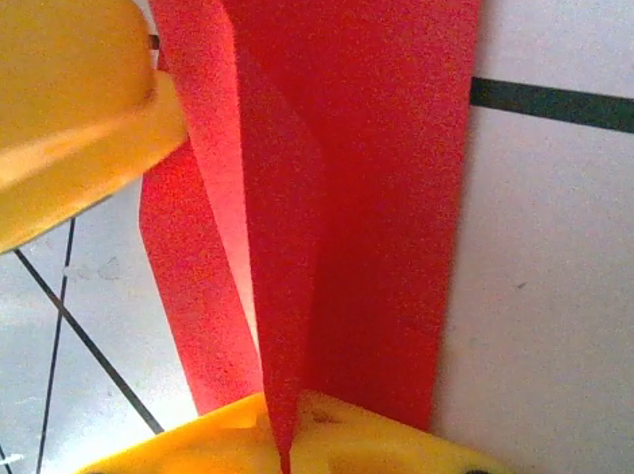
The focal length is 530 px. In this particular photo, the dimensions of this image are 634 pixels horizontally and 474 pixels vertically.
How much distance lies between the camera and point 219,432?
0.074m

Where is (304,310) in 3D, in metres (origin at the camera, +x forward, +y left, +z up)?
(0.086, 0.002, -0.012)

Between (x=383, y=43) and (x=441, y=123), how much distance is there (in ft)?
0.056

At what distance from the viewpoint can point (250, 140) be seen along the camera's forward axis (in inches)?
3.25

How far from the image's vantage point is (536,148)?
0.073m

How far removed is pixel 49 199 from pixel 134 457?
0.073 m

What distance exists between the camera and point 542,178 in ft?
0.239

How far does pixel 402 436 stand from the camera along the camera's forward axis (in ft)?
0.240

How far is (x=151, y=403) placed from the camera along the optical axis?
0.145m

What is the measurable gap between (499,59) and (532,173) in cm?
1.7

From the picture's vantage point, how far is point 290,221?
85 mm

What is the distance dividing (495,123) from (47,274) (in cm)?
18.5

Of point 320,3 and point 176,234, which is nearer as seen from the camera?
point 320,3

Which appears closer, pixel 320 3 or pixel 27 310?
pixel 320 3

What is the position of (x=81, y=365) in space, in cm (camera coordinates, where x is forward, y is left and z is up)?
(17.9, 8.2, -4.5)

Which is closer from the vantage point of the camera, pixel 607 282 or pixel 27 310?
pixel 607 282

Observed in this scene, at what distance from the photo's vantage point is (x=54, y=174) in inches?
4.59

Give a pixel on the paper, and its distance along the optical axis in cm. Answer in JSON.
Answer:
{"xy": [381, 96], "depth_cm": 8.7}
